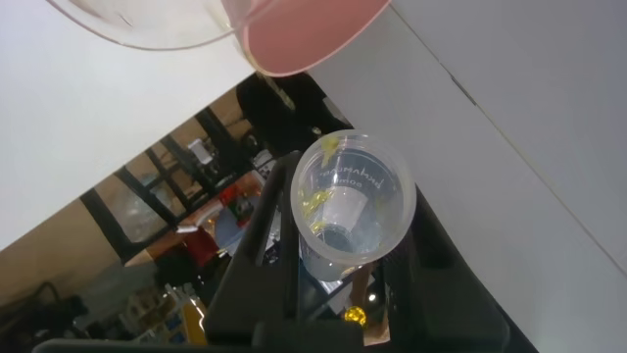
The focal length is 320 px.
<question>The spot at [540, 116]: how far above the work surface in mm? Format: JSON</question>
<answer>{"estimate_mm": 227}</answer>
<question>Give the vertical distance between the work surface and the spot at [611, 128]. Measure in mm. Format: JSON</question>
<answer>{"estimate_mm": 267}</answer>
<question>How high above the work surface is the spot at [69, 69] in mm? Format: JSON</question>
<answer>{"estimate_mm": 0}</answer>
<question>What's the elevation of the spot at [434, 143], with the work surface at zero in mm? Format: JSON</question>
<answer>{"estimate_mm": 193}</answer>
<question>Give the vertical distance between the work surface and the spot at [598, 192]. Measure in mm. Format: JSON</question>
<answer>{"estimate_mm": 326}</answer>
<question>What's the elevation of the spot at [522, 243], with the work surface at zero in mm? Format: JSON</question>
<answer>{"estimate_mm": 382}</answer>
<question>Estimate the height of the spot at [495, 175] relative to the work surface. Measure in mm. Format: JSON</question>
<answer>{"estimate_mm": 272}</answer>
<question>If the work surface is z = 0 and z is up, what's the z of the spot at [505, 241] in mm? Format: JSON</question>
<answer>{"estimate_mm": 372}</answer>
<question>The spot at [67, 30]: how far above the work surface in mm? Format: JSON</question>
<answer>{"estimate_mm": 0}</answer>
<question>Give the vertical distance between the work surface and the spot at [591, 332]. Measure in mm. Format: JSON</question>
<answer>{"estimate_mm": 530}</answer>
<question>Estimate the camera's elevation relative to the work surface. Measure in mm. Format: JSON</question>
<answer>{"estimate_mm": 166}</answer>
